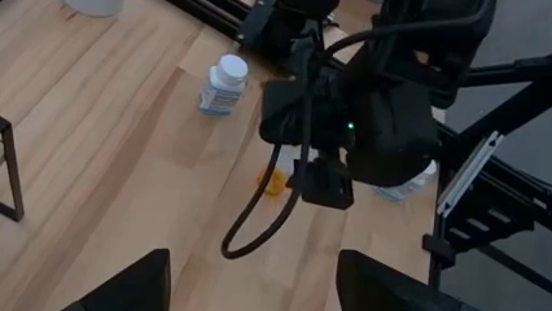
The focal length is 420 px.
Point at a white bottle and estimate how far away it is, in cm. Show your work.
Pixel: (223, 87)
Edge pixels: (212, 114), (237, 56)
Apparent size = √((237 - 212)² + (114 - 56)²) = 63 px
Real size ≈ 8.9 cm
Depth = focal length × real size / apparent size = 420 × 8.9 / 63 = 59.3 cm
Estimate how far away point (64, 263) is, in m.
0.452
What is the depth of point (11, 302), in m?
0.418
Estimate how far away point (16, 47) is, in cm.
54.7
